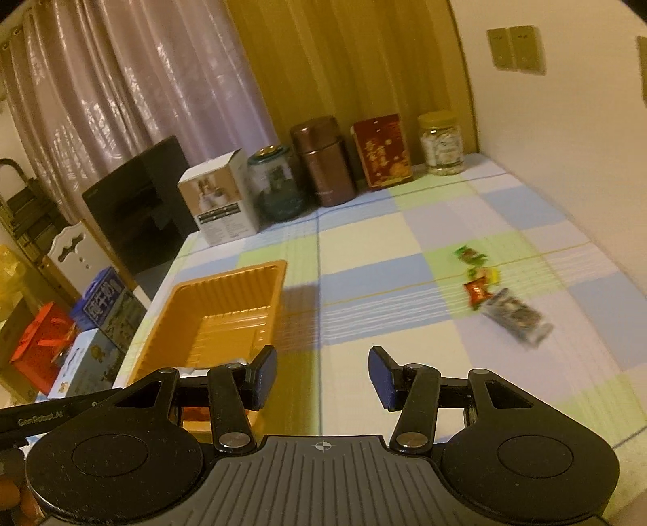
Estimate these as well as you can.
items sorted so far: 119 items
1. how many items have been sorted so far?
119 items have been sorted so far.
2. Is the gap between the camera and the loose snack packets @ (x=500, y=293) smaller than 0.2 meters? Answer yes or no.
no
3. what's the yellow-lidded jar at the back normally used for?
storing things
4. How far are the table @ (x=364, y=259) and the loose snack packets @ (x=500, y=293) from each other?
around 0.234 meters
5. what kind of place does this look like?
it looks like a room inside a home, with a table against the wall.
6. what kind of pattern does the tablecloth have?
it has a pastel plaid pattern.
